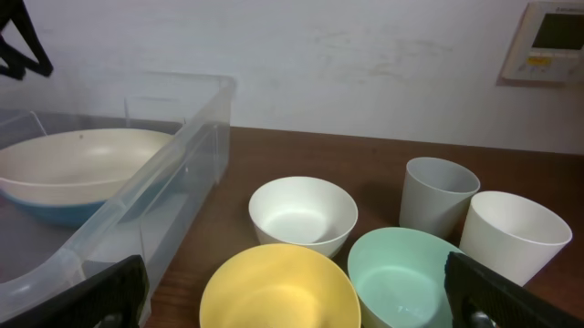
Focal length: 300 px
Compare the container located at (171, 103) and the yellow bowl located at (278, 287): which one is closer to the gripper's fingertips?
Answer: The yellow bowl.
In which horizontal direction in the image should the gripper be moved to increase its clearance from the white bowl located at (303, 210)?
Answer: Left.
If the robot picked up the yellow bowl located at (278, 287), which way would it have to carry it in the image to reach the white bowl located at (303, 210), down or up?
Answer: Up.
